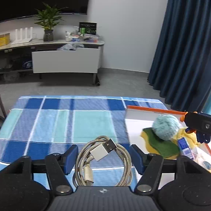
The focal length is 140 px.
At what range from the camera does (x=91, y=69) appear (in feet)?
3.988

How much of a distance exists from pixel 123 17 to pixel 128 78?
772 mm

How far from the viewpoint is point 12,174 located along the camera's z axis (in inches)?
2.32

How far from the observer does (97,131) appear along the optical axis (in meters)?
0.359

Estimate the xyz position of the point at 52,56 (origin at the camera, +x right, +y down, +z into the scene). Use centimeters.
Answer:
(-44.9, -42.4, 106.6)

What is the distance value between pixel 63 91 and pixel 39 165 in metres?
1.230

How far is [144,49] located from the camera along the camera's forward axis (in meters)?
1.610

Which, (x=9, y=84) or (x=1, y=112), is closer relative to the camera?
(x=1, y=112)

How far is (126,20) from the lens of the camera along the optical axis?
4.493 feet

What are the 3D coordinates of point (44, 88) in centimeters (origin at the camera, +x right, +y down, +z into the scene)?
(-59.7, -17.4, 125.7)

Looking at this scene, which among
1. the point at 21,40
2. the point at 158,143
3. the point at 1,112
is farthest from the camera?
the point at 21,40

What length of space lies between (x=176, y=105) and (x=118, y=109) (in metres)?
1.012

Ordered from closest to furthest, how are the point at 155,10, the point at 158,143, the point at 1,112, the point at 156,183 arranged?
the point at 156,183
the point at 158,143
the point at 1,112
the point at 155,10

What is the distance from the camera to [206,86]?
0.837 meters

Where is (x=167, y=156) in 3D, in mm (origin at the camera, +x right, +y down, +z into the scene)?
(143, 115, 276)

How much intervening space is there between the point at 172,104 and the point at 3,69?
1.802 m

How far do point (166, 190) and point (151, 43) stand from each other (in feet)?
5.967

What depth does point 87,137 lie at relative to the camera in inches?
13.28

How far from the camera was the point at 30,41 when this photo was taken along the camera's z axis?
1.198m

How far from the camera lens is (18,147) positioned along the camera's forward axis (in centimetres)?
26.8

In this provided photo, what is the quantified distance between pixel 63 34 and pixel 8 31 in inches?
27.51

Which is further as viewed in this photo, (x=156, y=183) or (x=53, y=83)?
(x=53, y=83)

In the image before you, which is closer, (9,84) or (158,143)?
(158,143)
